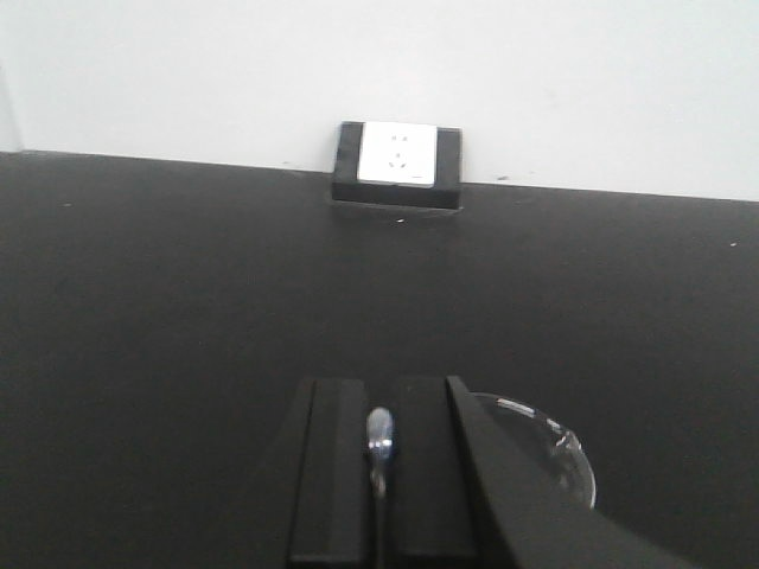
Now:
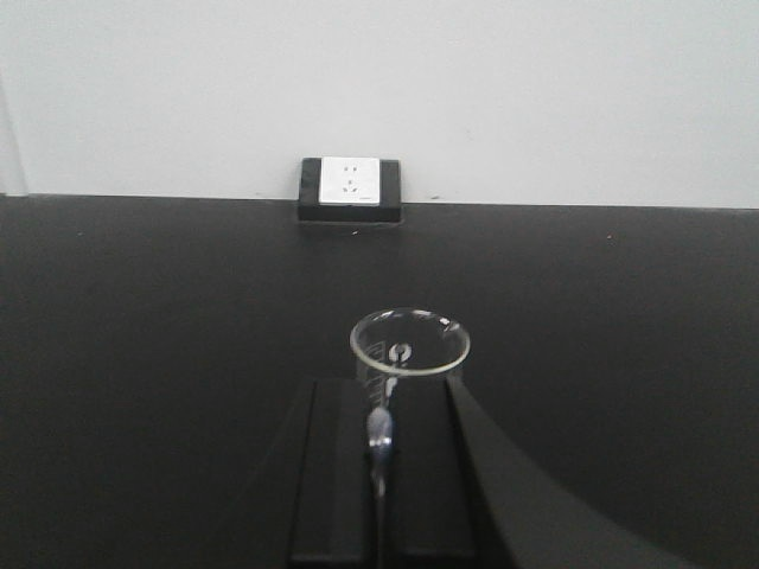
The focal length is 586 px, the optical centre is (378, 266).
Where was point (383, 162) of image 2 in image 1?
[441, 132]
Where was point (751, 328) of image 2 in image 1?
out of view
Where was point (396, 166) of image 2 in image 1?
[457, 137]
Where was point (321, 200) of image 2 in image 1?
[361, 177]
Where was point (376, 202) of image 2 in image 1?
[429, 182]
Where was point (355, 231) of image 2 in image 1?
[400, 219]
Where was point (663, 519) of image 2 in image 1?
out of view
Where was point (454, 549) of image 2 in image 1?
on the gripper
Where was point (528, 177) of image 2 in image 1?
[624, 157]
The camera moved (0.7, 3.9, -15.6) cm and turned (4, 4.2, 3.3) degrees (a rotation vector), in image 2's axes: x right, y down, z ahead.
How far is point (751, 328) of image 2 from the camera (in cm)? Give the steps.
Match in image 1: out of view, so can't triangulate
Estimated depth ~ 57.9 cm
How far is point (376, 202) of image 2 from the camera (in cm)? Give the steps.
Match in image 1: (429, 182)
Lens distortion: small
Without the rotation = (429, 182) rotated by (-4, -4.2, -3.3) degrees = (382, 222)
Shift in y = 222 - 202 = 20 px
Pixels from centre = 222 - 266 = -44 px
Depth = (focal length * move down - pixels from centre * move ahead) / shift = (586 * 3.9 - (-44) * (-15.6)) / 20 = (2285.4 - 686.4) / 20 = 1599 / 20 = 80.0 cm
